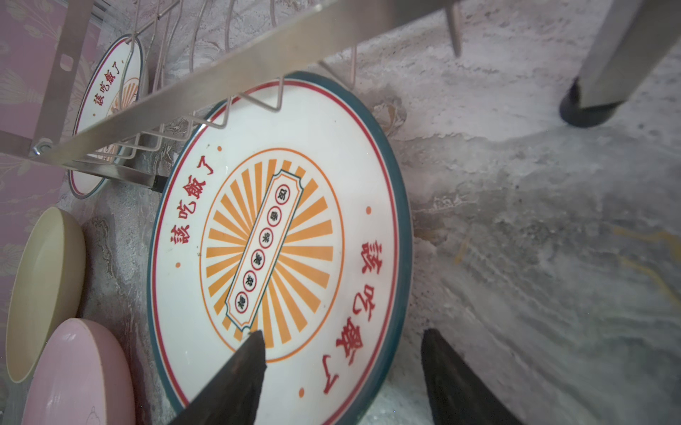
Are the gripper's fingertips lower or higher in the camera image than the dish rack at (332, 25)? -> Lower.
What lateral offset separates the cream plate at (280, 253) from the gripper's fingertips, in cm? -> Left by 3.9 cm.
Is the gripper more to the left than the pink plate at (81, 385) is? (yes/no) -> No.
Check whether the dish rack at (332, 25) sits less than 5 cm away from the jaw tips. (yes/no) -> No.
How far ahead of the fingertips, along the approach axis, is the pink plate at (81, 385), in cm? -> Approx. 7.7 cm.
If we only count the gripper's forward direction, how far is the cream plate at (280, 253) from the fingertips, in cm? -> Approx. 5.8 cm.
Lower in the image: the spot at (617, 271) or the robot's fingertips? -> The robot's fingertips.
